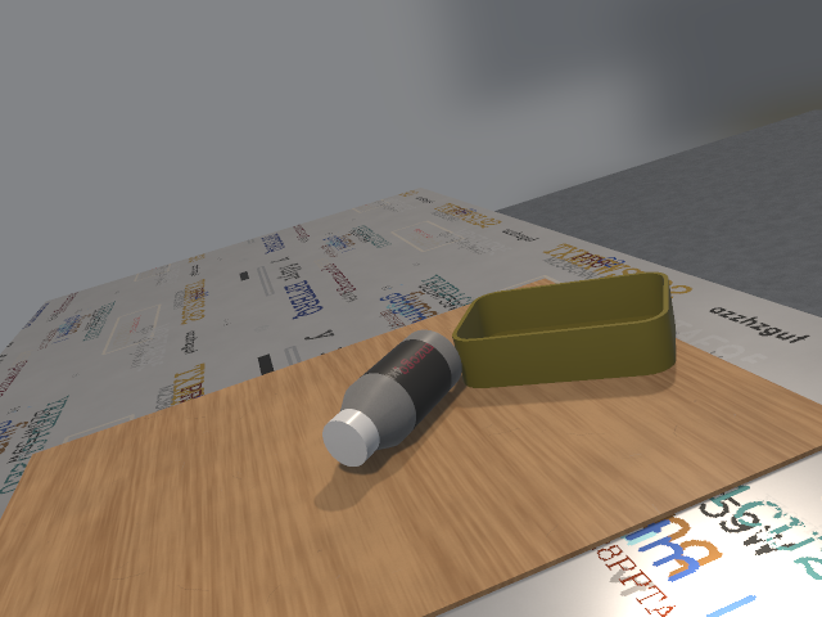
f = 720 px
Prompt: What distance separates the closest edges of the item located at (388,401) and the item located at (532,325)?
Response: 0.004 m.

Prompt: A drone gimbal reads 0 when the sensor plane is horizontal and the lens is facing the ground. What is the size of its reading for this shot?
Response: 72 degrees.

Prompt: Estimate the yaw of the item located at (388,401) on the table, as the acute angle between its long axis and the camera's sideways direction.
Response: 59 degrees.

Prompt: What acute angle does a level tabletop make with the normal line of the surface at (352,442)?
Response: 0 degrees.

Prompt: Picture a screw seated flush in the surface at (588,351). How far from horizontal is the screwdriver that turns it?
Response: 0 degrees.

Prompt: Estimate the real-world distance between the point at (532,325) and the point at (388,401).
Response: 0.172 m.

